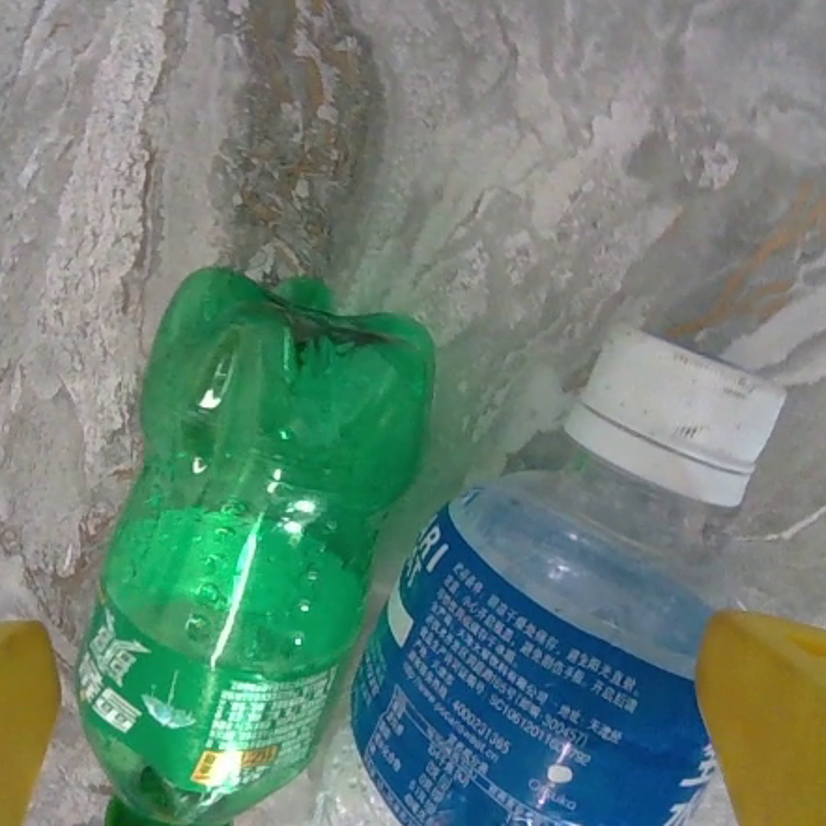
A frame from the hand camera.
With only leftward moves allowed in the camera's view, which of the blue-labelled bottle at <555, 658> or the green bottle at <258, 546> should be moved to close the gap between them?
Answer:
the blue-labelled bottle
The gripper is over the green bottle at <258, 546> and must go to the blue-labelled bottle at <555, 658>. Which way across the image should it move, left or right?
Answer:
right
